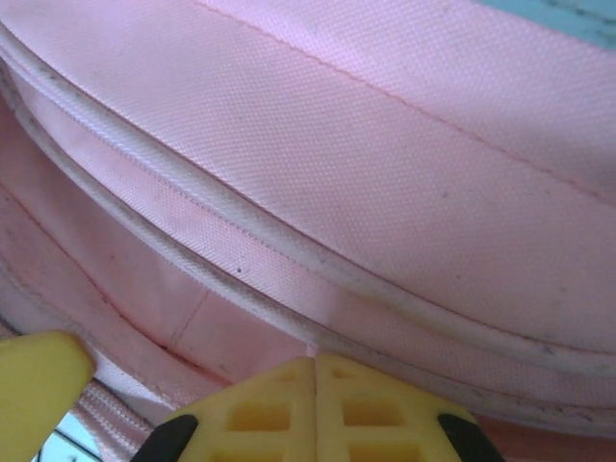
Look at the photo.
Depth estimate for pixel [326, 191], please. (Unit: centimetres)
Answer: 7.7 centimetres
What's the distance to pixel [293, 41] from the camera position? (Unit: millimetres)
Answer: 75 millimetres
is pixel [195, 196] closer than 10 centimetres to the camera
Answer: Yes
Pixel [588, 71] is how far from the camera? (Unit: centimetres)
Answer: 5.9 centimetres
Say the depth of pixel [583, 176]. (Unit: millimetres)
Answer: 65 millimetres
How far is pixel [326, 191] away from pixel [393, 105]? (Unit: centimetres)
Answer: 2.1 centimetres
